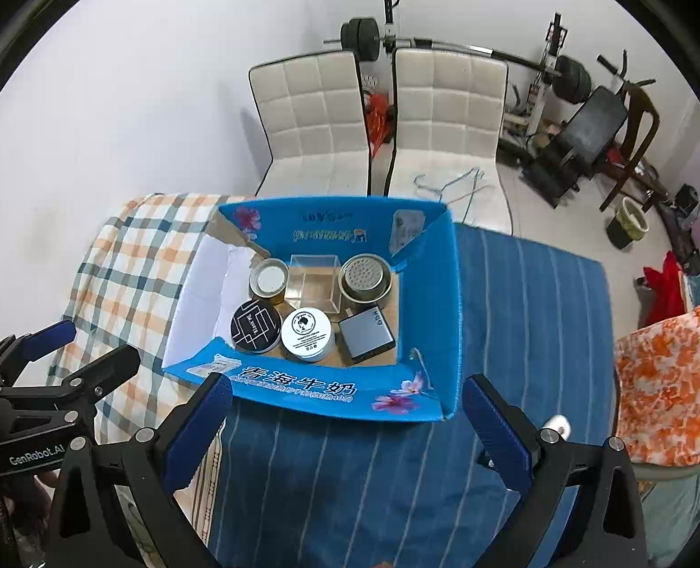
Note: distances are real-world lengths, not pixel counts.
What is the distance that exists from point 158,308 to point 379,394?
1.401 ft

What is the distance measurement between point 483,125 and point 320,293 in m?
0.863

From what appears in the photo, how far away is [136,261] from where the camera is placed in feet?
1.600

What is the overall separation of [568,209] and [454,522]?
5.644ft

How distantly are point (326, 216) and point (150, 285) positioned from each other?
15.58 inches

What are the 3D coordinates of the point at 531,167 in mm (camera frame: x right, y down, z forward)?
(1059, -691, 1264)

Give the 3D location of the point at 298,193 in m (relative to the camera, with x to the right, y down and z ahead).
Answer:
(-0.179, -0.318, 0.924)

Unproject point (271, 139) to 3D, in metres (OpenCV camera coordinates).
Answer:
(-0.304, -0.569, 0.949)

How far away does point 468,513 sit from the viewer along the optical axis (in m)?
0.242

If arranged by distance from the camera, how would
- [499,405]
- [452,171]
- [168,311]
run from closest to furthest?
[499,405] → [168,311] → [452,171]

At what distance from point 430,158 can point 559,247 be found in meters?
0.884

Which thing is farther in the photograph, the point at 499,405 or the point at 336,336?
the point at 336,336

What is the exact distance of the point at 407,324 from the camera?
1.143ft

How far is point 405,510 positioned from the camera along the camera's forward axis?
0.848 feet

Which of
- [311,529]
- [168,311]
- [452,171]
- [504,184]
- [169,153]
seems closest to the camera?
[311,529]

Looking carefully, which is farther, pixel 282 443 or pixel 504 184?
pixel 504 184

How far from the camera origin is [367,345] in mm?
327

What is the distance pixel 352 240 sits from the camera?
378 millimetres

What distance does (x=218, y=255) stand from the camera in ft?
1.209

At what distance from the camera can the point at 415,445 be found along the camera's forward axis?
0.975 ft

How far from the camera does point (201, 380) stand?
263 mm

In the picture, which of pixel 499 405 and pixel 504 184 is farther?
pixel 504 184

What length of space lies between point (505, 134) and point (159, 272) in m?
2.058
